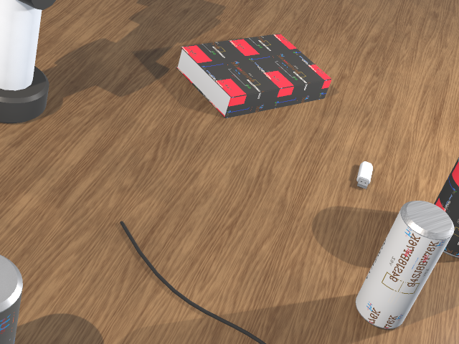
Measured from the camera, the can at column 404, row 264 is 0.79m away.
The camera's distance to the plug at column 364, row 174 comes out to 1.03m.
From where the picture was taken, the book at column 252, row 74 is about 1.11m away.
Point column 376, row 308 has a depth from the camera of 0.83m.
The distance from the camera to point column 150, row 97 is 1.06m.
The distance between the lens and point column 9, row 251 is 0.80m.
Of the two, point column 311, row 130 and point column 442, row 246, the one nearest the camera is point column 442, row 246.
